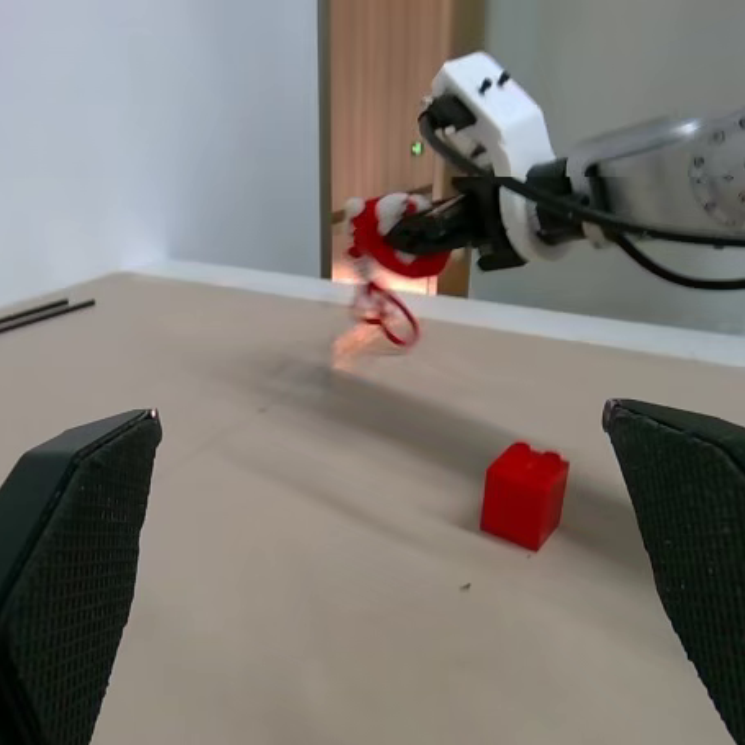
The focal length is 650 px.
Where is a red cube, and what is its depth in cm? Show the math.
Position in the image: (526, 483)
Opposite edges: (510, 540), (536, 452)
Apparent size = √((536 - 510)² + (540 - 452)²) = 92 px
Physical size ≈ 4.4 cm
Depth = focal length · physical size / apparent size = 650 · 4.4 / 92 = 31.1 cm
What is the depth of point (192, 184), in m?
0.882
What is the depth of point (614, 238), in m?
0.306
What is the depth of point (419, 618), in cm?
26.0
